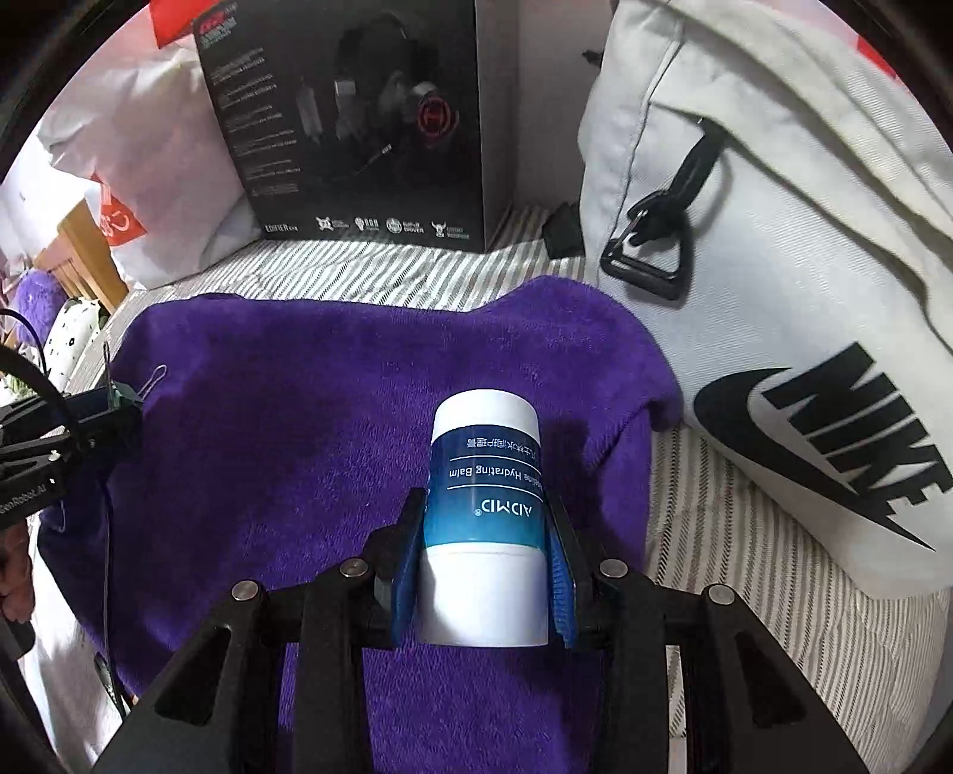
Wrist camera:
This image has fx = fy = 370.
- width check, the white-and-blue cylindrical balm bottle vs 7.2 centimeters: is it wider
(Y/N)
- N.
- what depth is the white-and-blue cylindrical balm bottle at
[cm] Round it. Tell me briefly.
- Looks like 8 centimeters.
